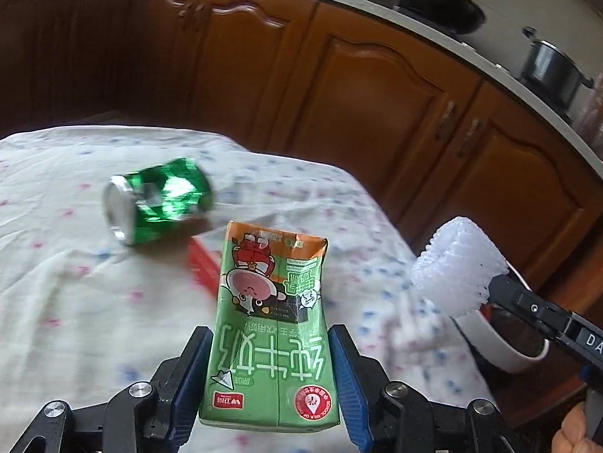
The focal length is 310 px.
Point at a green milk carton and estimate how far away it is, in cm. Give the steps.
Position in the image: (270, 335)
Endpoints: (216, 322), (327, 339)
Size in the image = sqrt((327 - 216)^2 + (339 - 322)^2) = 112 px
Actual size ≈ 4.1 cm
Distance = focal length * actual size / size in the image = 310 * 4.1 / 112 = 11.3 cm
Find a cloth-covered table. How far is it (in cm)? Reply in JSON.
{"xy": [11, 326], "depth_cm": 13.4}
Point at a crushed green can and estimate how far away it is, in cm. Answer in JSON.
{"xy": [156, 200], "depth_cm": 21.4}
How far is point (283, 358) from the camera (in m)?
0.10
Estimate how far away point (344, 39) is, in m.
0.58
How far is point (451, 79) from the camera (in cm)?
49.2
